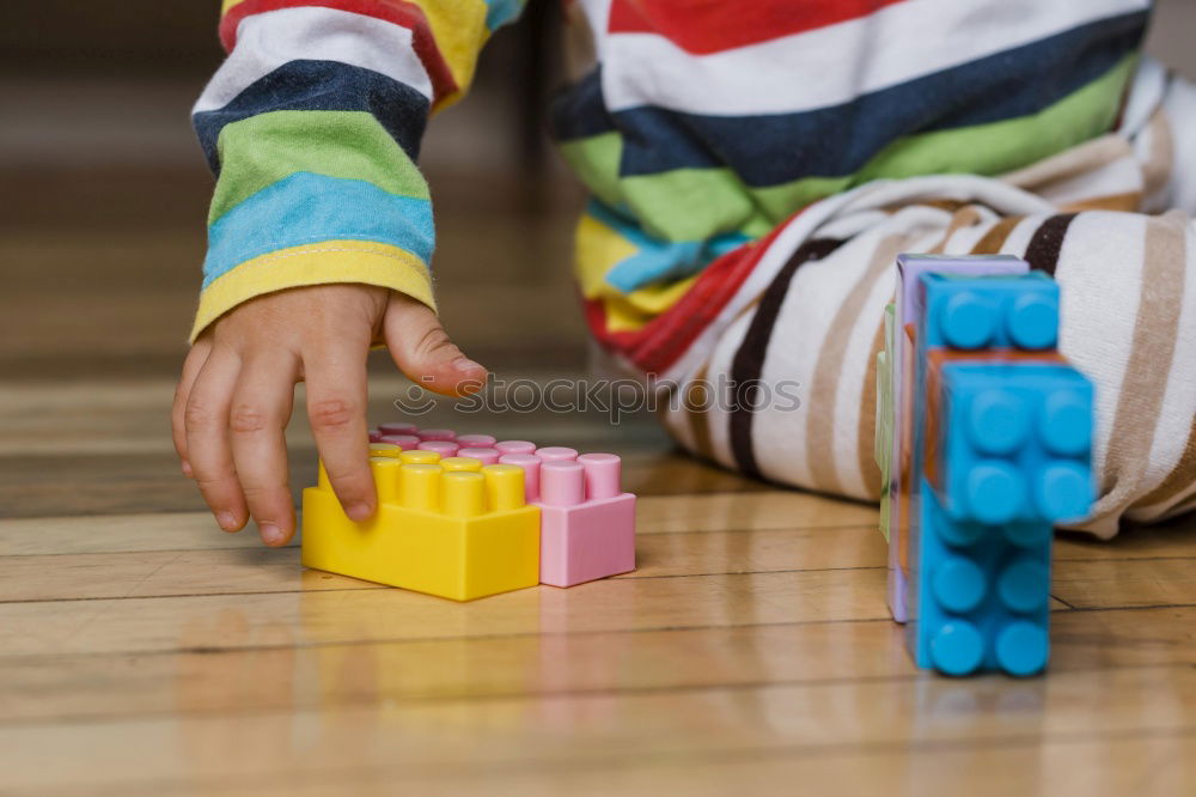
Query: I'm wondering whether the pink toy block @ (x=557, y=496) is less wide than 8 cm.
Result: Yes
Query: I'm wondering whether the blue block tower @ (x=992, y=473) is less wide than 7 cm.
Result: Yes
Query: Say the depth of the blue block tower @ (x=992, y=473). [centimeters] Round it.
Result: 43 cm
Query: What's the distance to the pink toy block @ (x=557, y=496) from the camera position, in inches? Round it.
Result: 21 in
